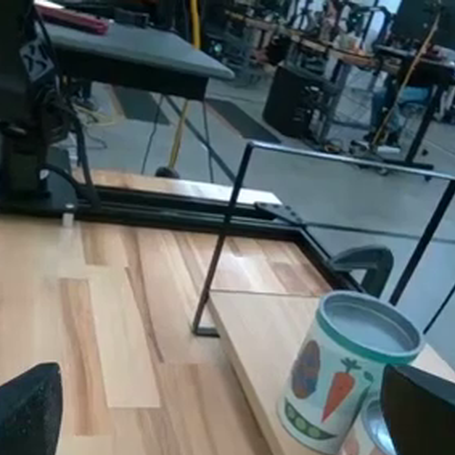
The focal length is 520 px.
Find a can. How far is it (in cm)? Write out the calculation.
Pixel: (365, 338)
Opposite edges: (284, 429), (388, 304)
Span in pixels = sqrt((388 - 284)^2 + (429 - 304)^2) = 163 px
Real span ≈ 10.4 cm
Depth = focal length * real span / span in pixels = 520 * 10.4 / 163 = 33.2 cm
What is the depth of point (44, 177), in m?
0.617
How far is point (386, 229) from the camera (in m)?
2.946
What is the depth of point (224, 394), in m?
0.424
